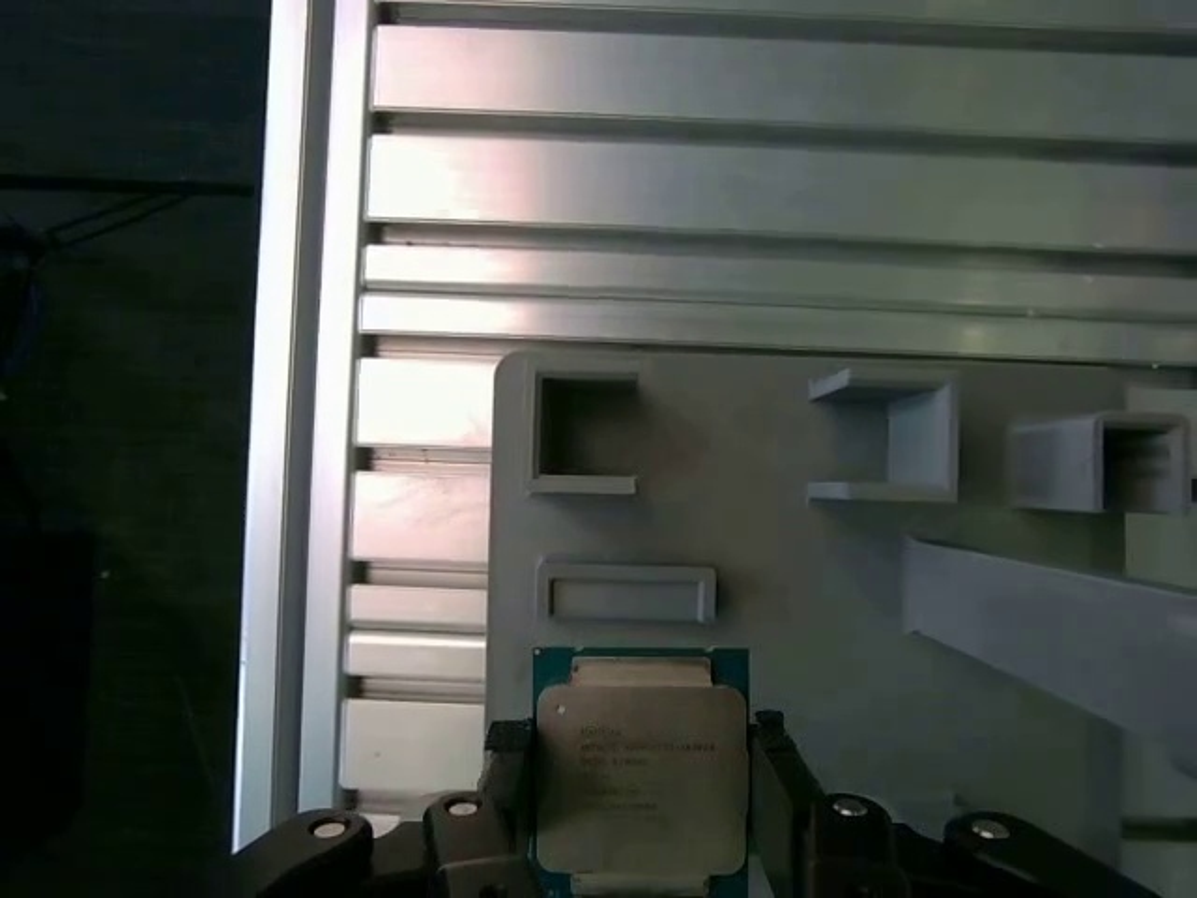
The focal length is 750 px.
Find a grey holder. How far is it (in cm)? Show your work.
Position in the image: (908, 410)
Edge pixels: (883, 369), (883, 500)
Size in the image = 500 − 369 = 131 px
Actual size ≈ 3.8 cm
Distance = focal length × actual size ÷ size in the image = 750 × 3.8 ÷ 131 = 21.8 cm
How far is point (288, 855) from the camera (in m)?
0.097
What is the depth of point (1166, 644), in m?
0.136
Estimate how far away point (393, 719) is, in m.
0.258
